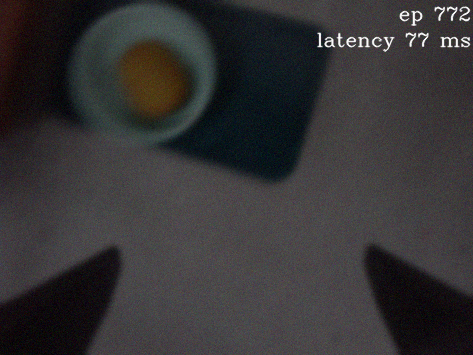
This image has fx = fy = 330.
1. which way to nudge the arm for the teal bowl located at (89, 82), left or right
left
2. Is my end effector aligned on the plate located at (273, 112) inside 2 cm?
No.
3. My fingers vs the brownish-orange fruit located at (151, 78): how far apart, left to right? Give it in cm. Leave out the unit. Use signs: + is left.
+8.3
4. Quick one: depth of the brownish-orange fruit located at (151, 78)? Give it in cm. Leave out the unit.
30.5
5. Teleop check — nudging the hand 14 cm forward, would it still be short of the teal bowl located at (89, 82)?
Yes.
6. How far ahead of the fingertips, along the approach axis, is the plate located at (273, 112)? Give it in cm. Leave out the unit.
23.4
